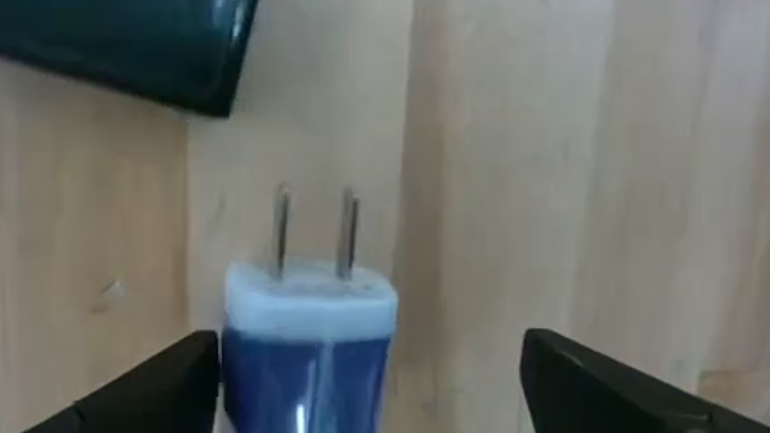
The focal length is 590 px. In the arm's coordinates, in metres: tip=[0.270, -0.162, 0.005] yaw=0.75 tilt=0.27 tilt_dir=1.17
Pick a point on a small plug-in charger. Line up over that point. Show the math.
Small plug-in charger: at (309, 329)
Where the gripper would land: (374, 352)
Error right in the picture ~ -0.014 m
Error up in the picture ~ 0.008 m
Picture right, in the arm's axes = (cos(yaw), sin(yaw)) = (cos(0.75), sin(0.75)) = (0.732, 0.682)
Picture up, in the arm's axes = (-sin(yaw), cos(yaw)) = (-0.682, 0.732)
Move = error right * picture right + error up * picture up = -0.014 * (0.732, 0.682) + 0.008 * (-0.682, 0.732) = (-0.016, -0.004) m
Target = tip + move = (0.270, -0.162) + (-0.016, -0.004) = (0.254, -0.166) m
Distance to move = sqrt((-0.016)**2 + (-0.004)**2) = 0.016 m
Lined up before moving (within 0.02 m)? 0.016 < 0.02, so yes
